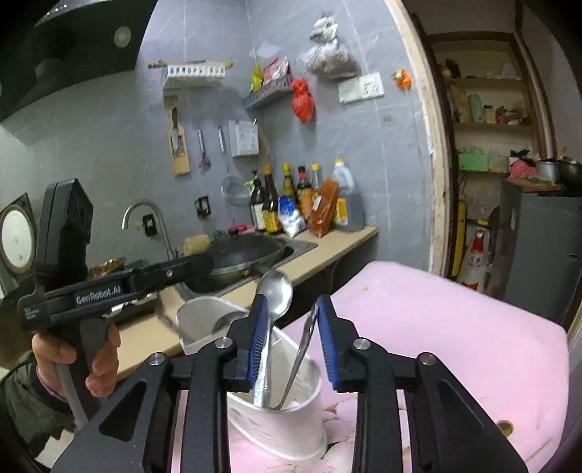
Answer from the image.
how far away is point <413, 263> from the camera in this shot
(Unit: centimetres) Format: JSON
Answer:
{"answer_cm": 71.1}
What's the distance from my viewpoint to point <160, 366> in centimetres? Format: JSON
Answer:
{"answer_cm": 6.2}
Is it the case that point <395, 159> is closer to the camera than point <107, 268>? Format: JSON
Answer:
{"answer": false}
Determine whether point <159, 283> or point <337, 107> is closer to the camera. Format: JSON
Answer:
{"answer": "point <159, 283>"}
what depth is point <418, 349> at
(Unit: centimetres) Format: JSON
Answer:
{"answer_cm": 24.2}
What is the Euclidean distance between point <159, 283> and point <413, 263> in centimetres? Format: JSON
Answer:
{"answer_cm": 78.8}
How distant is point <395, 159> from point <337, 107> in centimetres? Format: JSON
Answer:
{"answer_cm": 29.2}
